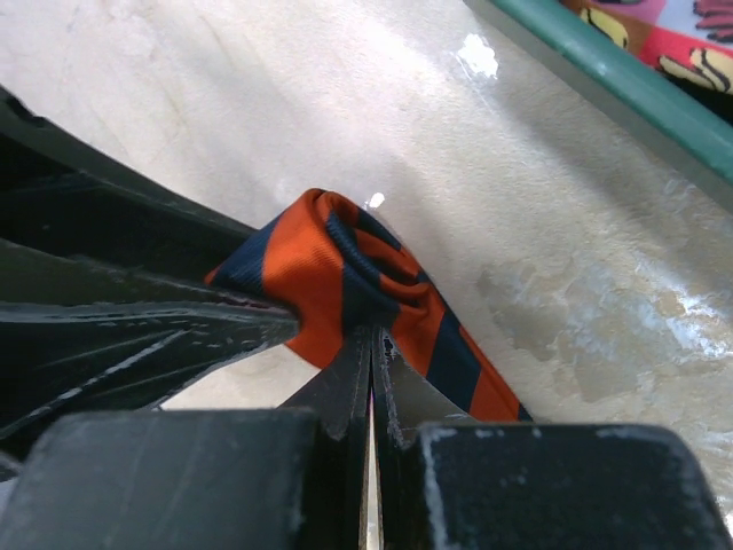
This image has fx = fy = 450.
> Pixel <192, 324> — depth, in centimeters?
11.9 cm
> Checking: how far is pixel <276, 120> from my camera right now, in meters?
0.205 m
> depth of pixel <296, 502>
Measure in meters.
0.032 m
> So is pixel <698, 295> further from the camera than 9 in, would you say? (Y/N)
N
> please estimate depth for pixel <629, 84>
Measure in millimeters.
63 mm
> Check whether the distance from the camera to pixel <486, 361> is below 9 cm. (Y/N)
N
